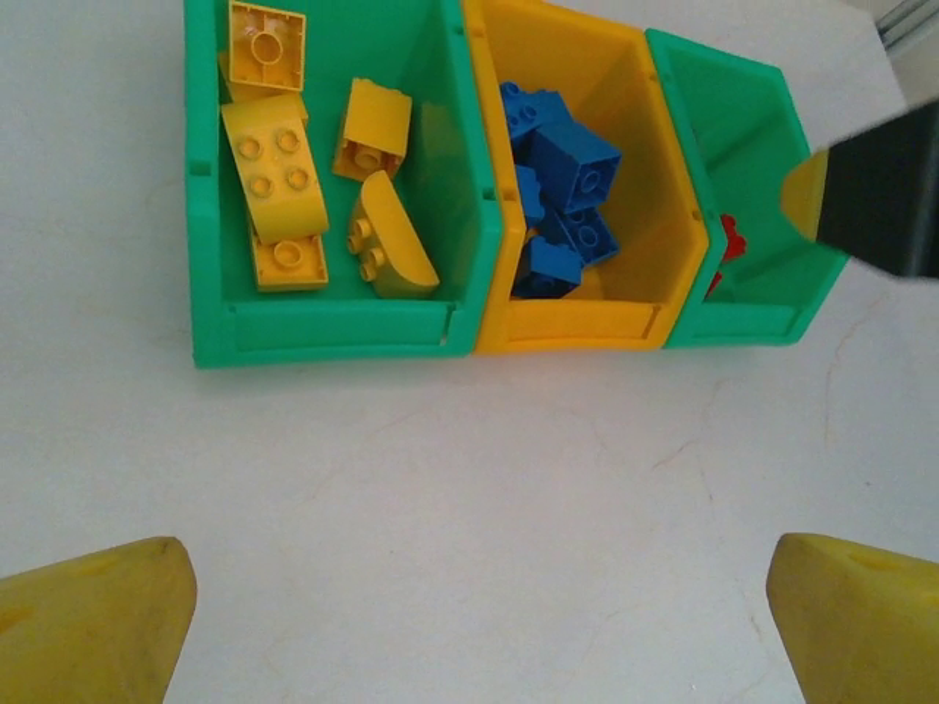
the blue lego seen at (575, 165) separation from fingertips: 25 cm.
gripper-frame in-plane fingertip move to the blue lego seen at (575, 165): Right 5 cm, up 3 cm.
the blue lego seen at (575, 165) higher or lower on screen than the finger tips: Higher.
